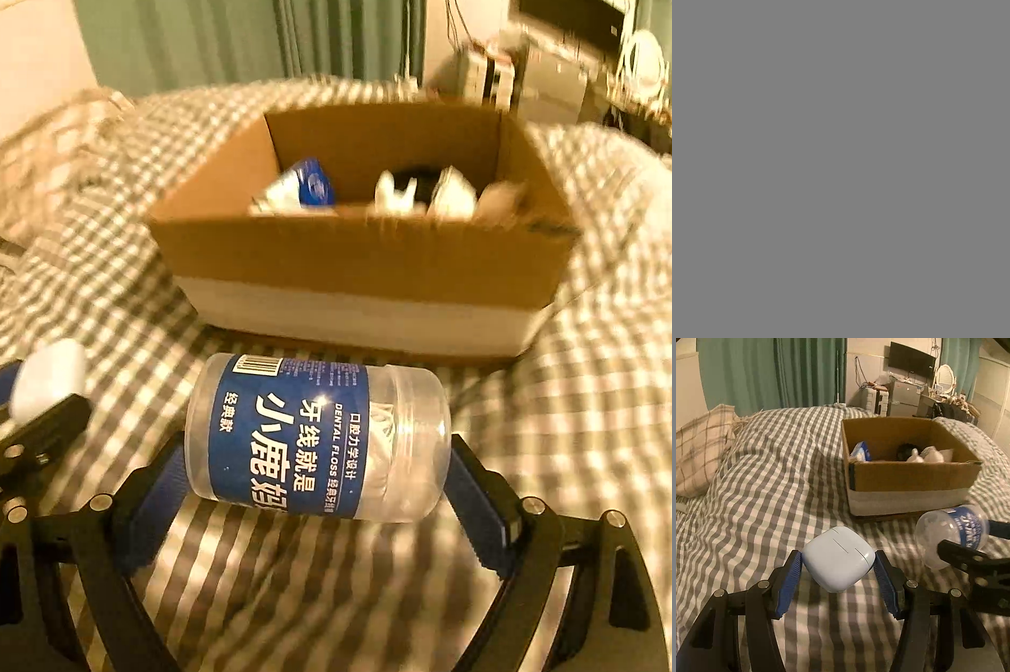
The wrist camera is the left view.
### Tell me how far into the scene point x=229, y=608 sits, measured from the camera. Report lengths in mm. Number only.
127

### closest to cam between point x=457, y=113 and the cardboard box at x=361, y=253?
cardboard box at x=361, y=253

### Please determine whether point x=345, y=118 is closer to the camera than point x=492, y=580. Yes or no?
No

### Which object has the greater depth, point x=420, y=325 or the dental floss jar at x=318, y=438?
point x=420, y=325

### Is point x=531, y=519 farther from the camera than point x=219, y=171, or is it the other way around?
point x=219, y=171

